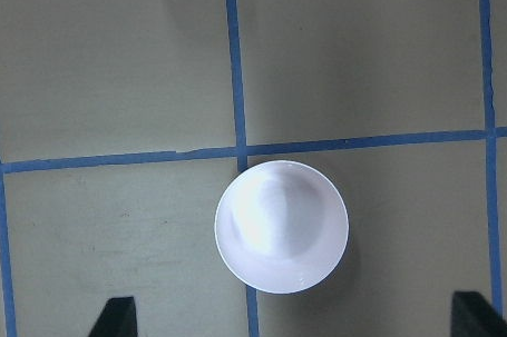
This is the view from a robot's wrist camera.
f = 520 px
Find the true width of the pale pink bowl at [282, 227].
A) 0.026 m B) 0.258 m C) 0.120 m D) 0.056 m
C) 0.120 m
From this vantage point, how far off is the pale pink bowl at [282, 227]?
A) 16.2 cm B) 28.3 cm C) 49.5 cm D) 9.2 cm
C) 49.5 cm
